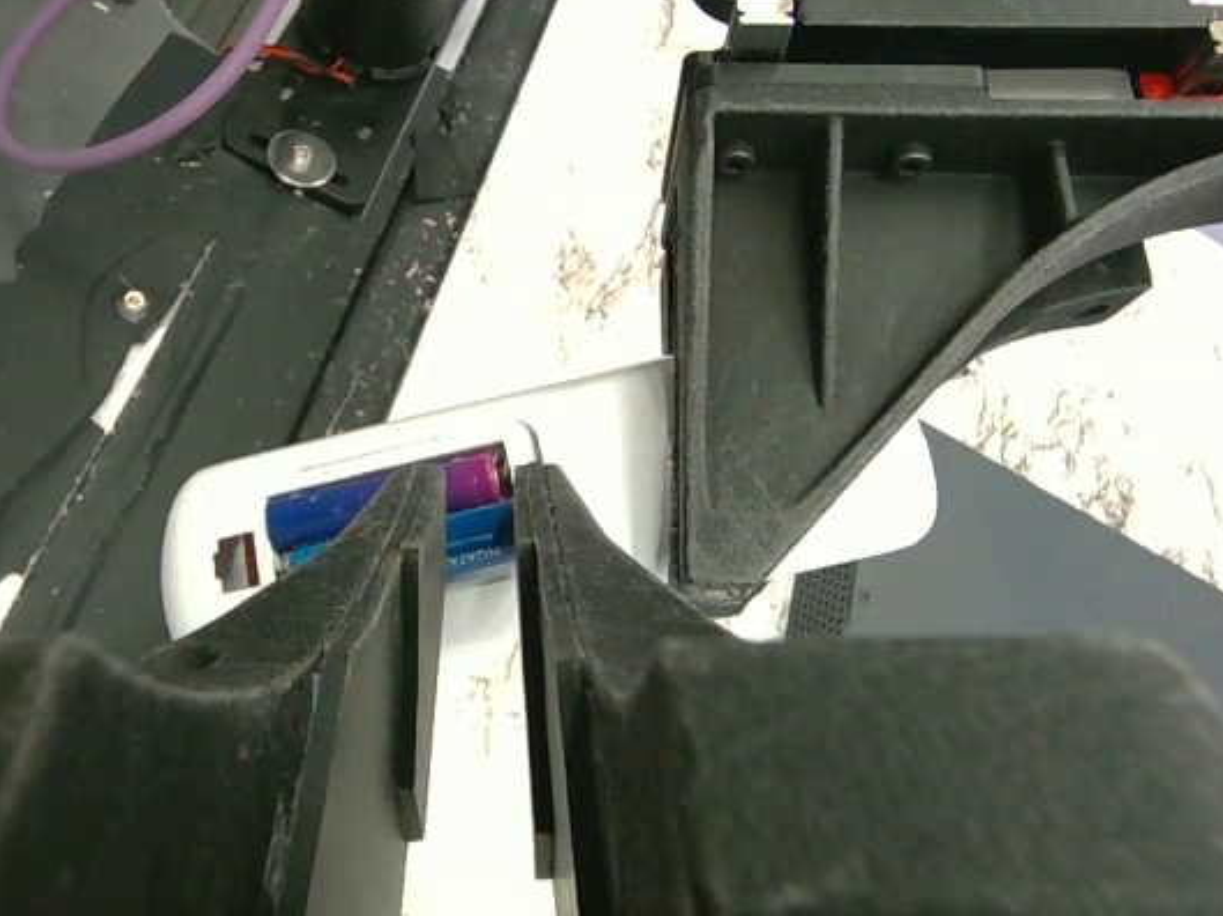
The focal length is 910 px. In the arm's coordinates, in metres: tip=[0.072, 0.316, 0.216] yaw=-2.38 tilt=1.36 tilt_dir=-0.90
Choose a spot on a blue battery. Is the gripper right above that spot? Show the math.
Blue battery: at (477, 535)
Spot straight below the gripper: (464, 499)
Gap right in the image ≈ 0.003 m
Gap up in the image ≈ -0.006 m
Image right, in the arm's axes = (cos(yaw), sin(yaw)) = (cos(-2.38), sin(-2.38)) = (-0.724, -0.690)
Image up, in the arm's axes = (-sin(yaw), cos(yaw)) = (0.690, -0.724)
Move = gap right × image right + gap up × image up = 0.003 × (-0.724, -0.690) + (-0.006) × (0.690, -0.724) = (-0.006, 0.002) m
Target = tip + move = (0.072, 0.316) + (-0.006, 0.002) = (0.066, 0.318) m
Distance to move = √((-0.006)² + 0.002²) = 0.006 m
Lined up (within 0.02 m)? 0.006 < 0.02, so yes
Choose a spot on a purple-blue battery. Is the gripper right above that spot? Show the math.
Purple-blue battery: at (304, 516)
Spot straight below the gripper: (464, 499)
Gap right in the image ≈ -0.025 m
Gap up in the image ≈ -0.002 m
Image right, in the arm's axes = (cos(yaw), sin(yaw)) = (cos(-2.38), sin(-2.38)) = (-0.724, -0.690)
Image up, in the arm's axes = (-sin(yaw), cos(yaw)) = (0.690, -0.724)
Move = gap right × image right + gap up × image up = -0.025 × (-0.724, -0.690) + (-0.002) × (0.690, -0.724) = (0.017, 0.019) m
Target = tip + move = (0.072, 0.316) + (0.017, 0.019) = (0.089, 0.335) m
Distance to move = √(0.017² + 0.019²) = 0.025 m
Lined up (within 0.02 m)? 0.025 ≥ 0.02, so no
